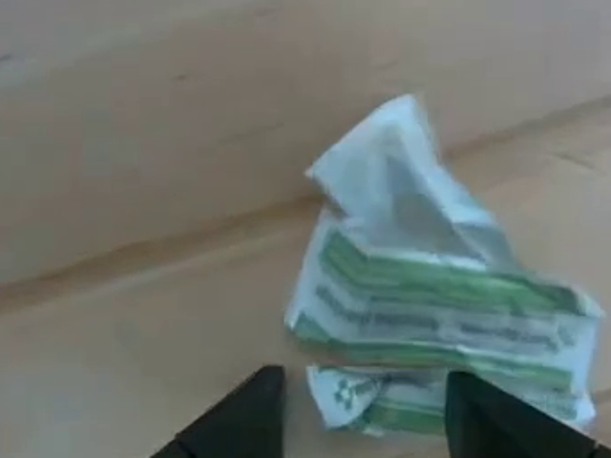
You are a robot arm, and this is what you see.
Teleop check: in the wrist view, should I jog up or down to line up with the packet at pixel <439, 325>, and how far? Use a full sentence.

In the eye-in-hand camera, the up/down gap between the gripper's aim and the packet at pixel <439, 325> is 0.015 m up.

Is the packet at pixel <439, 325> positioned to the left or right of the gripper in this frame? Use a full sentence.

Measured against the claw, the packet at pixel <439, 325> lies right.

